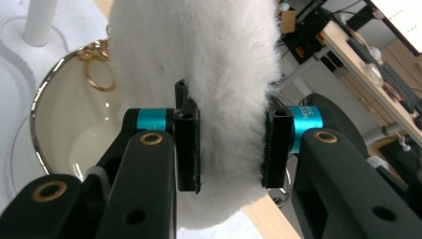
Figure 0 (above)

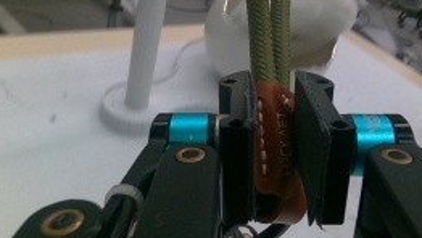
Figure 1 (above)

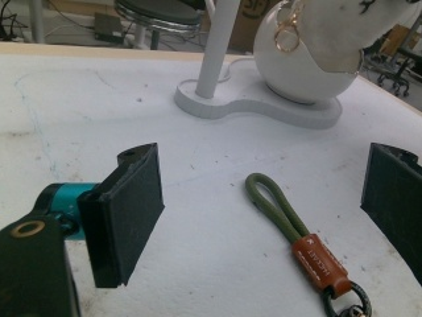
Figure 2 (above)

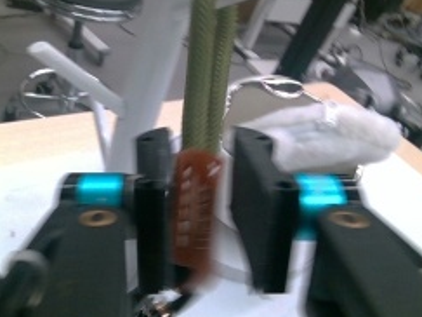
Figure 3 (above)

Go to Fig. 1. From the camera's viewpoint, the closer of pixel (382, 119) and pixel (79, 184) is pixel (382, 119).
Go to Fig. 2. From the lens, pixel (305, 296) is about 16.4 centimeters away.
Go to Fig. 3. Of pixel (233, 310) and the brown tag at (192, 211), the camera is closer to the brown tag at (192, 211).
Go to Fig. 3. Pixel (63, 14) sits 87.2 centimeters from the camera.
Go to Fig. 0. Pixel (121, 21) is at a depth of 13.8 centimeters.
